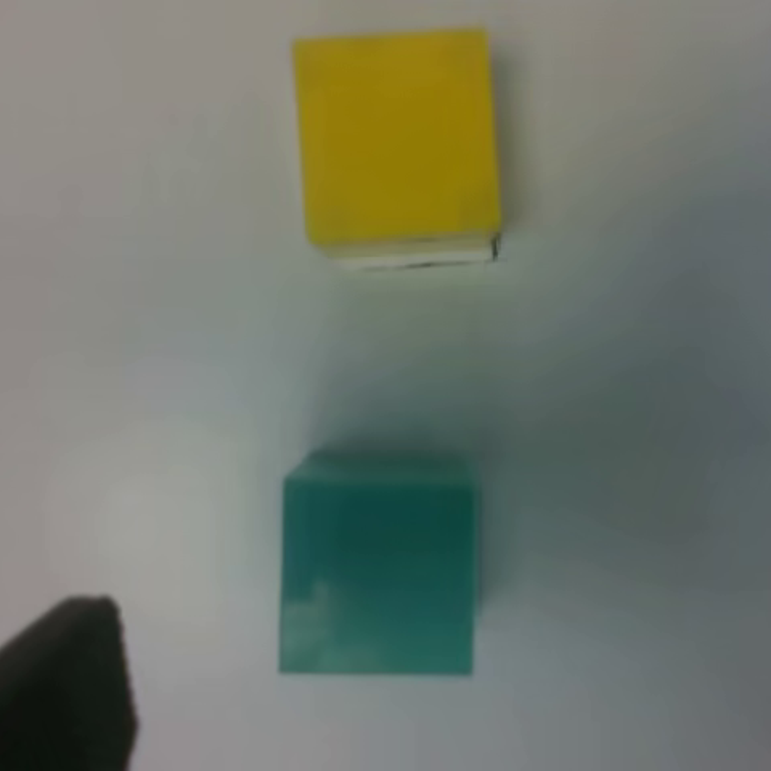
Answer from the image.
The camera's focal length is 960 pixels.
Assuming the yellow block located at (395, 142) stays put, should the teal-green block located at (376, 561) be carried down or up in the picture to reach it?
up
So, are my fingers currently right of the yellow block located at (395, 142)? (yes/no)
yes
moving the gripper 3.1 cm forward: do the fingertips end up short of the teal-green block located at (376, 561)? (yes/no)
yes
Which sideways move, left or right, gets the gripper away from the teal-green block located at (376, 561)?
right
